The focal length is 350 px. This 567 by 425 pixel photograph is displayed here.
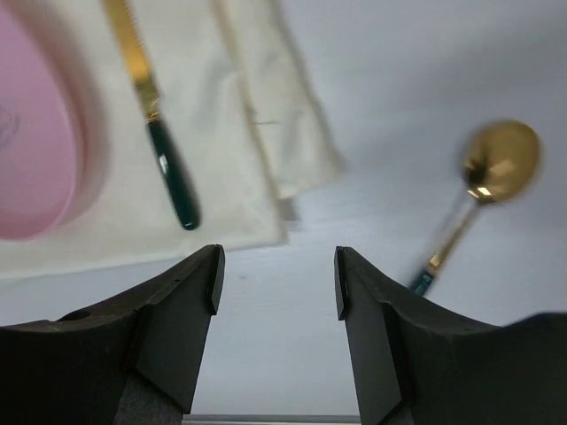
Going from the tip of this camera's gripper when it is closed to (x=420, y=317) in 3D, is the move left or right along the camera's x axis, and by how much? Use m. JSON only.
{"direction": "right", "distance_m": 0.034}

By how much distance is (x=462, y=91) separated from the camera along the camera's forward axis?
191 millimetres

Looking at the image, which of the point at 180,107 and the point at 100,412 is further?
the point at 180,107

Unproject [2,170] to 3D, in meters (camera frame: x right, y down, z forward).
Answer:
(-0.240, -0.033, 0.285)

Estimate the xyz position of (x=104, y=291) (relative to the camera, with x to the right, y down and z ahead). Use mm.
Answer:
(-177, 77, 326)

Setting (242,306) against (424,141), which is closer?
(424,141)

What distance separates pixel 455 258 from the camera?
0.23 m

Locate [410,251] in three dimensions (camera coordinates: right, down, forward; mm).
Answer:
(82, 29, 238)

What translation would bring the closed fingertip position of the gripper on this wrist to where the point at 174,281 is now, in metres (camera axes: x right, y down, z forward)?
(-0.029, 0.002, -0.047)

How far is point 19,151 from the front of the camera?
27.4 centimetres

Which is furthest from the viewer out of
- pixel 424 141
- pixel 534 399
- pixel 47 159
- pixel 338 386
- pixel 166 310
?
pixel 338 386

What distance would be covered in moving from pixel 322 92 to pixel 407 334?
17.3 cm

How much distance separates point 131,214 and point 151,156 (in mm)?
52

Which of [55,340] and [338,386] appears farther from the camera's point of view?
[338,386]

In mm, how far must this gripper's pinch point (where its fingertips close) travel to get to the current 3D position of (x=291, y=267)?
120

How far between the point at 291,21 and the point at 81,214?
22.2 cm

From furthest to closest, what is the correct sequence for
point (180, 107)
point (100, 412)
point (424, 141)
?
point (180, 107) > point (424, 141) > point (100, 412)

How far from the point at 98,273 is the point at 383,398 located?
12.19 inches

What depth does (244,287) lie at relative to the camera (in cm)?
28.5

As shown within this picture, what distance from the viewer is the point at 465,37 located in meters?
0.18

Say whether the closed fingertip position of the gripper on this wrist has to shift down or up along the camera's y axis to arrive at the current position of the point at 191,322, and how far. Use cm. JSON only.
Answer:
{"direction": "down", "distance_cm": 1.7}

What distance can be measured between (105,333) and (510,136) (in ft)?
0.69

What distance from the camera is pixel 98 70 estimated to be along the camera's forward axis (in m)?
0.23

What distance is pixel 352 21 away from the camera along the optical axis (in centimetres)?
18.9

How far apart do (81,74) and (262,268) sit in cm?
18.8

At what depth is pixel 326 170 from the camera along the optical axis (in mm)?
227

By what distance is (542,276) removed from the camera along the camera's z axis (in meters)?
0.22
